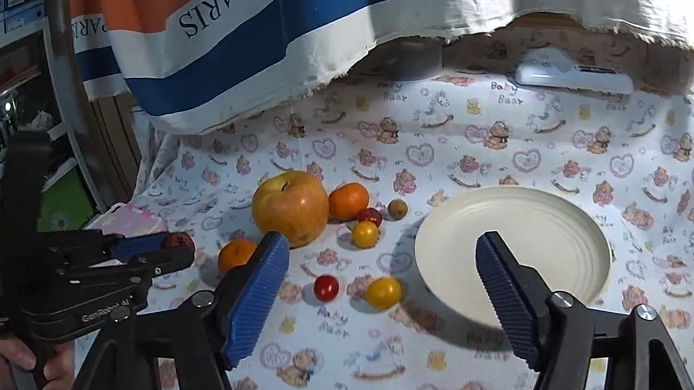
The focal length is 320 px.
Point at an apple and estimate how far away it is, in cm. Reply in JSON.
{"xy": [291, 209], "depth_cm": 29.6}
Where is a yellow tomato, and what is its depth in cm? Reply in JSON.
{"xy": [384, 292], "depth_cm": 24.5}
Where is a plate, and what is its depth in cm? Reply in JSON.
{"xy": [562, 226], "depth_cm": 29.7}
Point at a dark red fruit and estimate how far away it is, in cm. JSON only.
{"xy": [179, 242], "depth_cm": 19.9}
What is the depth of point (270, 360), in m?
0.21
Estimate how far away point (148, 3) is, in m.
0.36
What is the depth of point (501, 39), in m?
0.41
